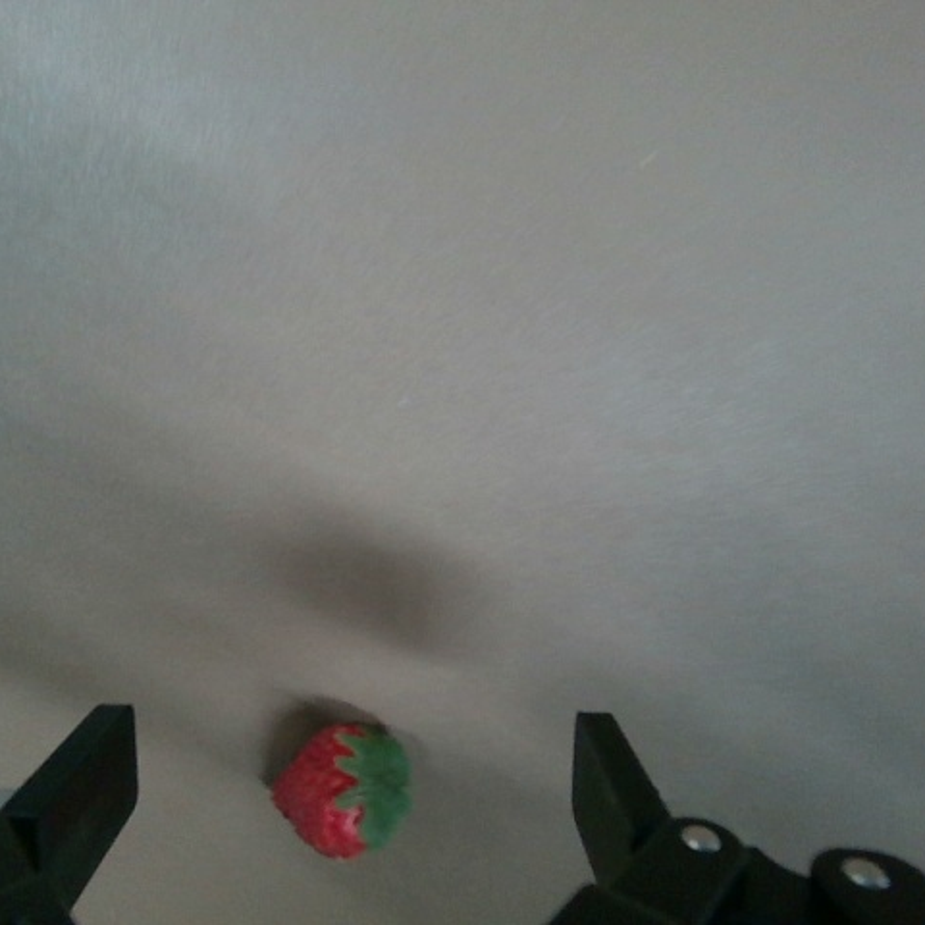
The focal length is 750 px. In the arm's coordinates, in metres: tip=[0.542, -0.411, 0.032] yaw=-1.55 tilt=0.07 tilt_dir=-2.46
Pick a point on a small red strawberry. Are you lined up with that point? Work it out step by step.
Small red strawberry: pixel (343, 794)
Spot straight below the gripper: (359, 684)
Error right in the image: about -0.004 m
Error up in the image: about -0.023 m
Image right, in the arm's axes = (cos(yaw), sin(yaw)) = (cos(-1.55), sin(-1.55)) = (0.021, -1.000)
Image up, in the arm's axes = (-sin(yaw), cos(yaw)) = (1.000, 0.021)
Move = error right * image right + error up * image up = -0.004 * (0.021, -1.000) + (-0.023) * (1.000, 0.021) = (-0.023, 0.004) m
New position = tip + move = (0.542, -0.411) + (-0.023, 0.004) = (0.519, -0.407) m
Distance to move = sqrt((-0.023)^2 + 0.004^2) = 0.023 m
Lined up (within 0.02 m)? 0.023 >= 0.02, so no
